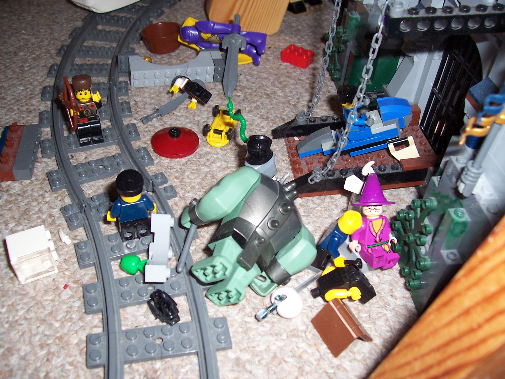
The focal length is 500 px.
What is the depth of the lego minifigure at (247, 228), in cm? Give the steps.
Edges: (225, 176), (266, 295)
True span: about 6.4 cm
Span in the image = sqrt((266 - 225)^2 + (295 - 176)^2) = 126 px
Distance = focal length * true span / span in the image = 500 * 6.4 / 126 = 25.4 cm
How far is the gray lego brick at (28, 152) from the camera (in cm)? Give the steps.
Edges: (33, 124), (20, 180)
True span: about 3.7 cm
Span in the image = sqrt((33 - 20)^2 + (180 - 124)^2) = 57 px
Distance = focal length * true span / span in the image = 500 * 3.7 / 57 = 32.5 cm
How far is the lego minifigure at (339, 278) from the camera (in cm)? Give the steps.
Edges: (310, 291), (375, 292)
True span: about 3.2 cm
Span in the image = sqrt((375 - 310)^2 + (292 - 291)^2) = 65 px
Distance = focal length * true span / span in the image = 500 * 3.2 / 65 = 24.6 cm
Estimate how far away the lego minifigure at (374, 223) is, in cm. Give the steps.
Edges: (369, 166), (379, 267)
True span: about 5.3 cm
Span in the image = sqrt((379 - 369)^2 + (267 - 166)^2) = 101 px
Distance = focal length * true span / span in the image = 500 * 5.3 / 101 = 26.2 cm
